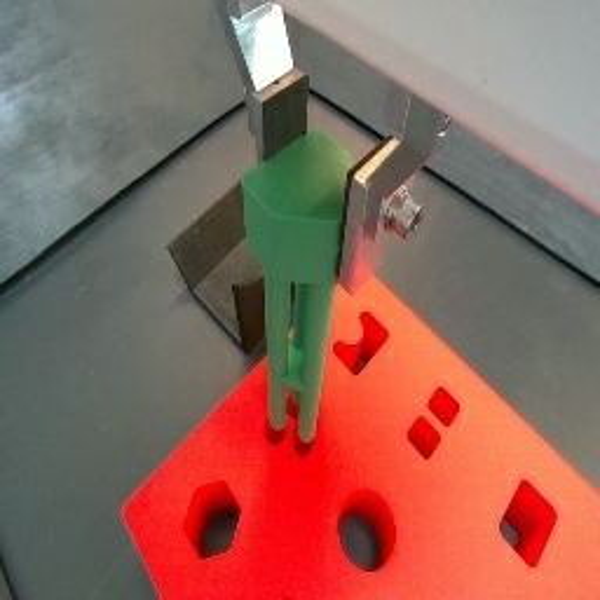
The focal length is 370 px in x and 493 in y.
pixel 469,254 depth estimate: 39.2 centimetres
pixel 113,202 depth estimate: 43.1 centimetres
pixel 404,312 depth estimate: 29.7 centimetres
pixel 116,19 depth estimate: 42.3 centimetres
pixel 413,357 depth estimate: 27.8 centimetres
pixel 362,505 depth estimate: 25.2 centimetres
